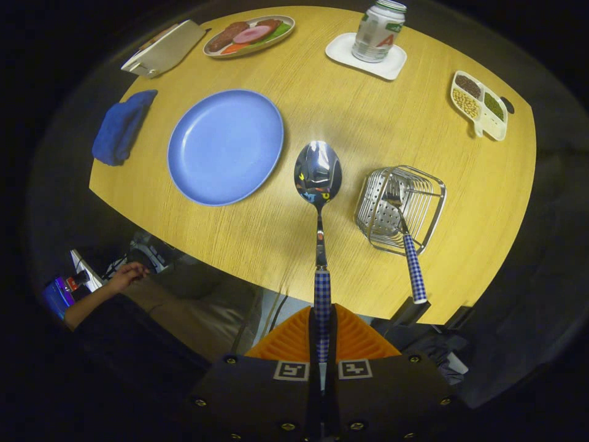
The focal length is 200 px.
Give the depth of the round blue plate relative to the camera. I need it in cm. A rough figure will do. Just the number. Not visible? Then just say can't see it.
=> 29
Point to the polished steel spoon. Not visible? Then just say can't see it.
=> 319,185
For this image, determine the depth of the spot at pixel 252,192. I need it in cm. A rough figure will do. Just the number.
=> 28
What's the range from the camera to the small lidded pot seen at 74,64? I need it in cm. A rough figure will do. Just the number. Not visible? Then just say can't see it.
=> can't see it
